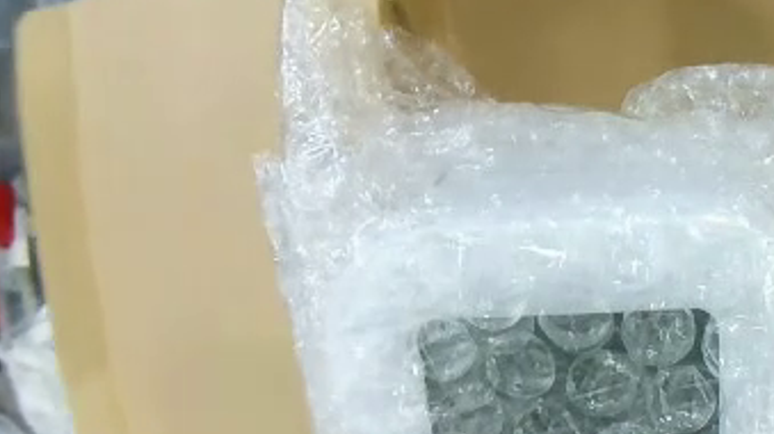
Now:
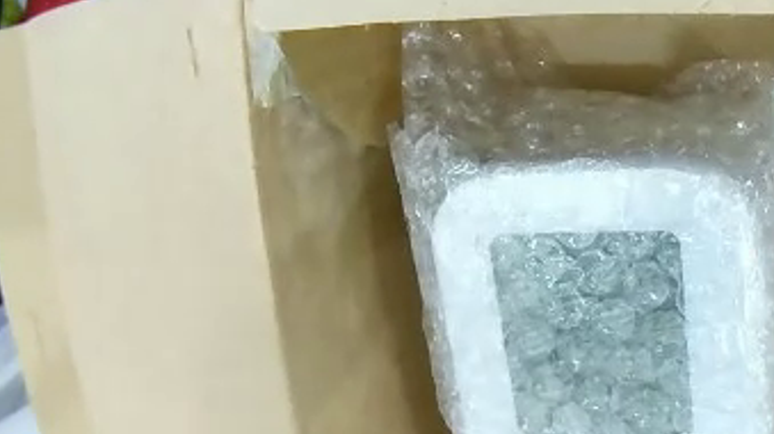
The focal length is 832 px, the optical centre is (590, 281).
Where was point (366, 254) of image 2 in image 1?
hidden
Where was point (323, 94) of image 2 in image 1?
[403, 5]
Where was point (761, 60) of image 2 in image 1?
[654, 0]
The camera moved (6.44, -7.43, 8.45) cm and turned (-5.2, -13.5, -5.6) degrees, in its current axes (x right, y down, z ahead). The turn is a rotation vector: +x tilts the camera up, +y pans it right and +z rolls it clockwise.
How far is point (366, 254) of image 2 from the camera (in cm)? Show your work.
Same point in image 1: hidden, so can't triangulate
Estimated depth ≈ 18.7 cm
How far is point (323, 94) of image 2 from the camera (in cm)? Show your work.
Same point in image 1: (403, 5)
Lens distortion: too large to triangulate
Estimated depth ≈ 16.2 cm
